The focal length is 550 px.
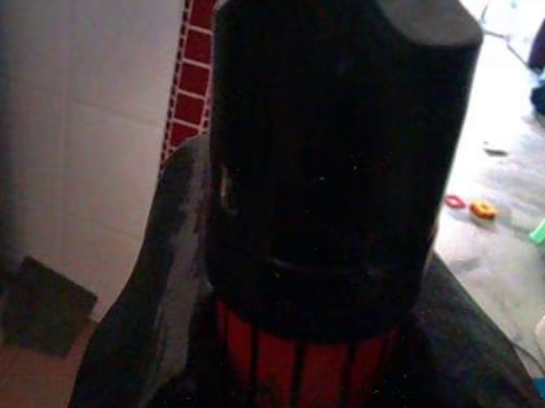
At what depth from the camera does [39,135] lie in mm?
954

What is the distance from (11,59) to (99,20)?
18.7 centimetres

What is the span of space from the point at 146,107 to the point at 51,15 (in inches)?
8.08

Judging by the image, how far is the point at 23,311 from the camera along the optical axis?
3.449 ft

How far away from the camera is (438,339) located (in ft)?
0.204

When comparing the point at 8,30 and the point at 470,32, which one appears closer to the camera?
the point at 470,32

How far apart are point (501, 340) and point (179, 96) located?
0.827 meters

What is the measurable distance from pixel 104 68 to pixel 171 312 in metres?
0.878

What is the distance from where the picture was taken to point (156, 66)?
0.845 m

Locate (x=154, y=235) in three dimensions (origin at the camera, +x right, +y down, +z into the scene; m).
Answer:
(-0.016, 0.004, 0.072)

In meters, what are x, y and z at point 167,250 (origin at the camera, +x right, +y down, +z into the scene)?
(-0.013, 0.006, 0.068)

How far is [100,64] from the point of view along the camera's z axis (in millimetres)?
866

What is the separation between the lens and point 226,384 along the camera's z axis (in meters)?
0.066

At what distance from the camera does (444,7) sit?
0.056 m

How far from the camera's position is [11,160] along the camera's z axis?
0.992 meters

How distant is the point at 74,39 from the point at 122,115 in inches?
5.53

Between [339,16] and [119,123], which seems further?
[119,123]

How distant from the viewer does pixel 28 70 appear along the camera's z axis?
898 millimetres

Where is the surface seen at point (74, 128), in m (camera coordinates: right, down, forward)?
(-0.345, -0.132, 0.933)
